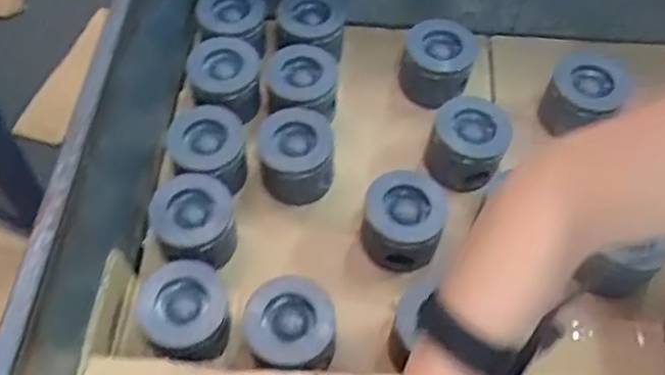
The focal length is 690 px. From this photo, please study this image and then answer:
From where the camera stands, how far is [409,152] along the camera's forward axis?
36.26 inches

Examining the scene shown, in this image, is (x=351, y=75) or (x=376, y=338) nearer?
(x=376, y=338)

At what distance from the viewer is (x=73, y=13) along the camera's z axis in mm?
1645

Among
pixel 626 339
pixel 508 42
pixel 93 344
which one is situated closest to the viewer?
pixel 93 344

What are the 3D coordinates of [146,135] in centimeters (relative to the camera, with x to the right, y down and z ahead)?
(-20.9, -5.8, 76.5)

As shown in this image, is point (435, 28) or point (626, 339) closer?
point (626, 339)

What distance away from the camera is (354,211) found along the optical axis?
2.775 ft

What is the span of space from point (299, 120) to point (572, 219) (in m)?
0.448

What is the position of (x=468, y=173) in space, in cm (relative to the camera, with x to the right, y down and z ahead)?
(16.1, -1.7, 83.0)

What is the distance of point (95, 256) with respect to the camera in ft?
2.224

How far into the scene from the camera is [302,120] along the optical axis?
2.679 feet

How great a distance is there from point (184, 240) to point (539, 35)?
1.997ft

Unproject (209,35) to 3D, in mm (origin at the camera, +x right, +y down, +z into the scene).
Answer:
(-163, -202, 902)

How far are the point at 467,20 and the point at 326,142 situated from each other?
316mm

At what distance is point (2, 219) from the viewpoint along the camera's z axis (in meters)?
1.119

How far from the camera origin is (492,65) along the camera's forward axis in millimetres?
936

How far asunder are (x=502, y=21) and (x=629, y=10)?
169 mm

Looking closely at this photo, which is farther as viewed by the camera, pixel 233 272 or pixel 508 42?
pixel 508 42

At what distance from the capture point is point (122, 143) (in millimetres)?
691

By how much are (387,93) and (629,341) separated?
1.326 feet

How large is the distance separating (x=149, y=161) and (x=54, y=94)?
2.175 ft

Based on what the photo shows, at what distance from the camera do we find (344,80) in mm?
902

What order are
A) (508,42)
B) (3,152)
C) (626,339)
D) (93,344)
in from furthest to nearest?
(508,42), (3,152), (626,339), (93,344)
